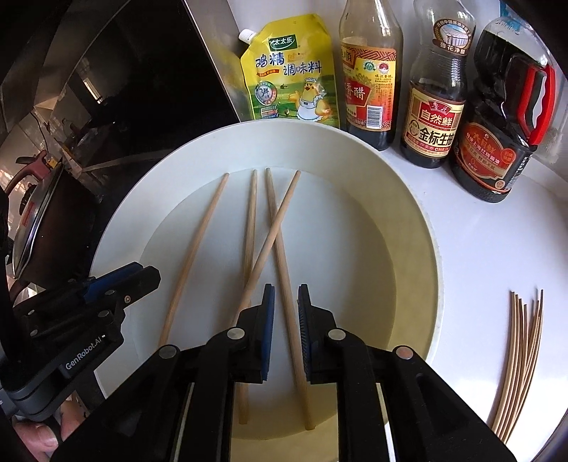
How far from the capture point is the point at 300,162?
20.3 cm

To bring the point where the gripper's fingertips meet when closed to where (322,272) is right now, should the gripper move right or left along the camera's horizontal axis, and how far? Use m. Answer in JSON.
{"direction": "right", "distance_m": 0.027}

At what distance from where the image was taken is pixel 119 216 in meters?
0.184

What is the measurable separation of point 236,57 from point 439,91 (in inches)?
9.68

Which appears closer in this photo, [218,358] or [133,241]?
[218,358]

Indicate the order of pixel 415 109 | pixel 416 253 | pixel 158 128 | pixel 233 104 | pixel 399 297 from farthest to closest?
pixel 158 128
pixel 233 104
pixel 415 109
pixel 399 297
pixel 416 253

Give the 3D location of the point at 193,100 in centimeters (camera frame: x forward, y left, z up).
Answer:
(23.0, 12.4, 19.2)

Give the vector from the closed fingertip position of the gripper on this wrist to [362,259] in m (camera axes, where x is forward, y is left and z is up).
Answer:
(0.033, -0.059, 0.023)

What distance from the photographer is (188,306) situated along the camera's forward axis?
0.176m

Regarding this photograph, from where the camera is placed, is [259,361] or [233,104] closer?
[259,361]

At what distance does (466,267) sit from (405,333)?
0.118 metres

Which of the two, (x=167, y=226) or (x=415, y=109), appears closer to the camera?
(x=415, y=109)

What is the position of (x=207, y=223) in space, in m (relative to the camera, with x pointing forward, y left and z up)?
(0.211, 0.079, 0.020)

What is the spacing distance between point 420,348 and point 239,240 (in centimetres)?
16.5

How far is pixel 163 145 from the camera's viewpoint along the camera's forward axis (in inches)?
13.11

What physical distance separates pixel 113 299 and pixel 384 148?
304 mm

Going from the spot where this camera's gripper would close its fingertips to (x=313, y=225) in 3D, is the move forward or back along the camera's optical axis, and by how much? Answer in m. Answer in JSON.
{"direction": "forward", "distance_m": 0.055}

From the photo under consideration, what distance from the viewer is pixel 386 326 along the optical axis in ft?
0.445

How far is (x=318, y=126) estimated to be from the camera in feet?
0.526

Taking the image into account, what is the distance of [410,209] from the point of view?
0.118 m

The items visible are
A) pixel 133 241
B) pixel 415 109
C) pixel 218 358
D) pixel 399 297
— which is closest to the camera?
pixel 218 358

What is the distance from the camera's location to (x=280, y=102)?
249 mm

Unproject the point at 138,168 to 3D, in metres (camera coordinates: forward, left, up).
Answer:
(0.371, 0.314, 0.159)

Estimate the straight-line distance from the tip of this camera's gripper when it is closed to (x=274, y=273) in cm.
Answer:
4.6

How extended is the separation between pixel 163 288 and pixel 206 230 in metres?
0.074

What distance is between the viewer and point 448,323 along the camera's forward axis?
14.1 cm

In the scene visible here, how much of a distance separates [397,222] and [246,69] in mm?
272
